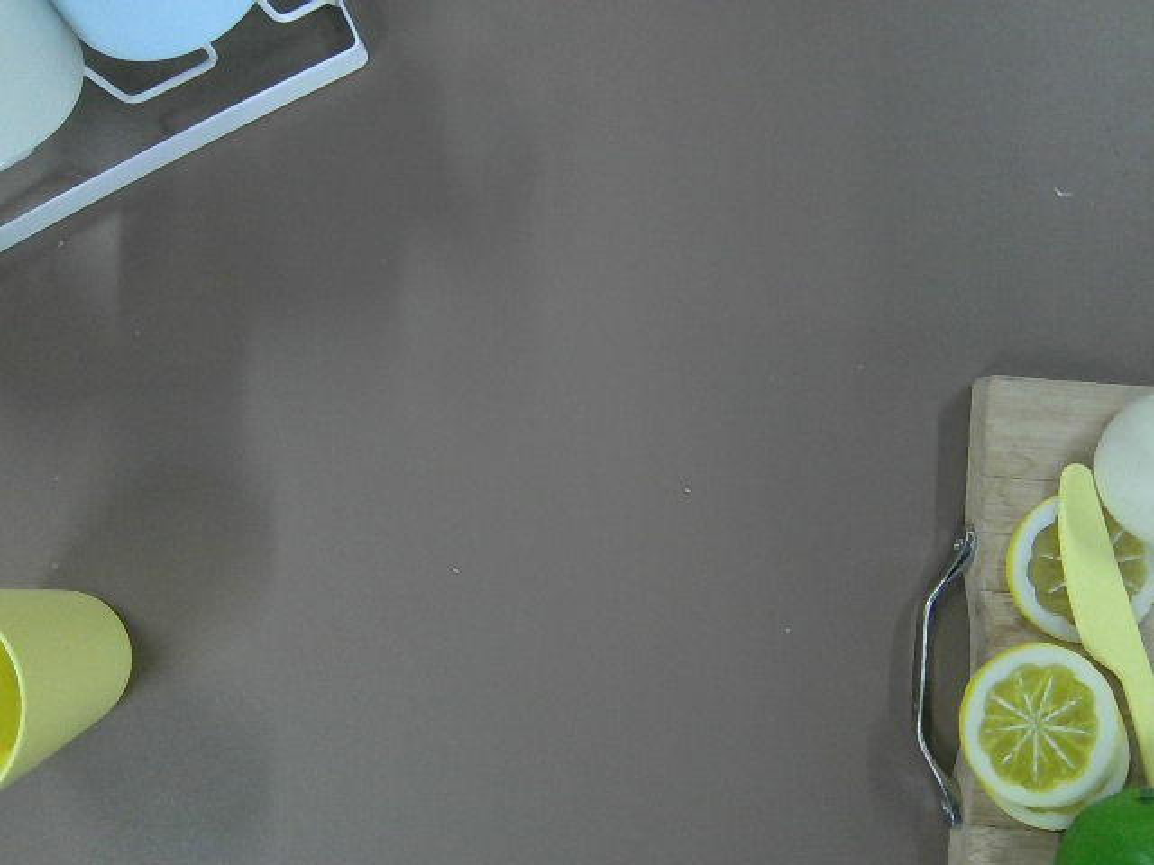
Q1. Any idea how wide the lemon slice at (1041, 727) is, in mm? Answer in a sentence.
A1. The breadth of the lemon slice at (1041, 727) is about 59 mm.

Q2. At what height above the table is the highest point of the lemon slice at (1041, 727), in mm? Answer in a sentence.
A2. The top of the lemon slice at (1041, 727) is 33 mm above the table.

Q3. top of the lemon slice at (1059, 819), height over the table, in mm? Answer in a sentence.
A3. The top of the lemon slice at (1059, 819) is 29 mm above the table.

